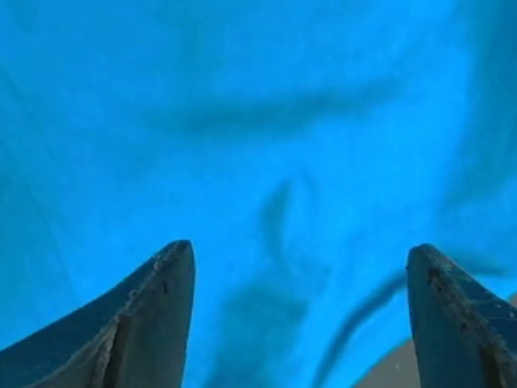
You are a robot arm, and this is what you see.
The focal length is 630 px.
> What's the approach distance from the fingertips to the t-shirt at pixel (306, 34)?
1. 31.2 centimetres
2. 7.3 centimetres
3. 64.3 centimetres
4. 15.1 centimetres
4
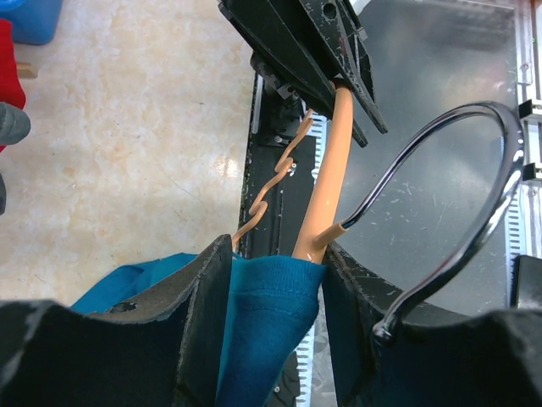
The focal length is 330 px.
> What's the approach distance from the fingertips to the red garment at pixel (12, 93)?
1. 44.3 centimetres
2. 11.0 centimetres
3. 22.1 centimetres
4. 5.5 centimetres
3
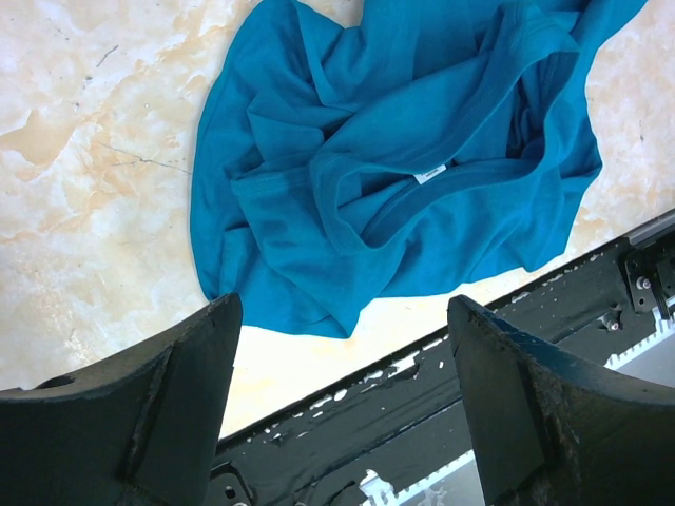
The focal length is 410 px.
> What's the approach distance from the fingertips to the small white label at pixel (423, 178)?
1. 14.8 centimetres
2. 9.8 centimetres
1
